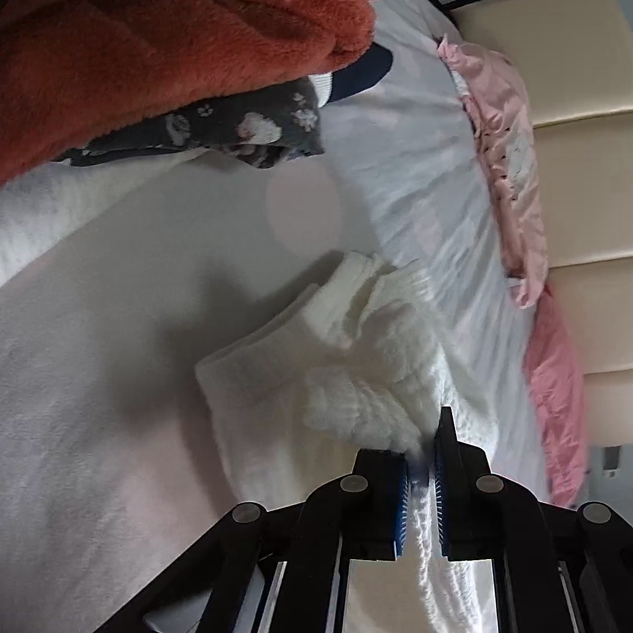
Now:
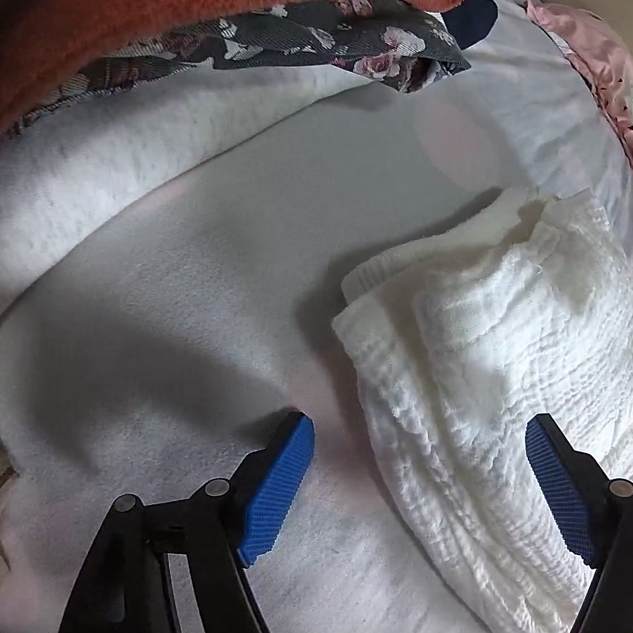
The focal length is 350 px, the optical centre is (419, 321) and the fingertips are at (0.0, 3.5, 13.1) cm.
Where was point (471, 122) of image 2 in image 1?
[326, 181]
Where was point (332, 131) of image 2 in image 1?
[184, 199]
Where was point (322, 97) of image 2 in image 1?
[181, 161]
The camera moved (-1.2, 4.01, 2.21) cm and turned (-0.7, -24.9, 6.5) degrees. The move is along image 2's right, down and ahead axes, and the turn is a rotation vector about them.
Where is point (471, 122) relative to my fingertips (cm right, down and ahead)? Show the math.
Same point in image 1: (326, 181)
Lens distortion: too large to triangulate
Depth by eye ≈ 21.8 cm
Right of the camera ≈ 3.7 cm
Down from the camera ≈ -14.2 cm
From the fingertips = (right, down, depth) − fingertips = (3.7, -14.2, 21.8) − (0.0, 3.5, 13.1) = (3.7, -17.7, 8.7) cm
Is that point where the fingertips would close? no
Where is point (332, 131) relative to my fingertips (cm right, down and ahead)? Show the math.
Same point in image 1: (184, 199)
Lens distortion: too large to triangulate
Depth by eye ≈ 14.5 cm
Right of the camera ≈ -4.1 cm
Down from the camera ≈ -9.1 cm
From the fingertips = (right, down, depth) − fingertips = (-4.1, -9.1, 14.5) − (0.0, 3.5, 13.1) = (-4.1, -12.6, 1.4) cm
Is that point where the fingertips would close? no
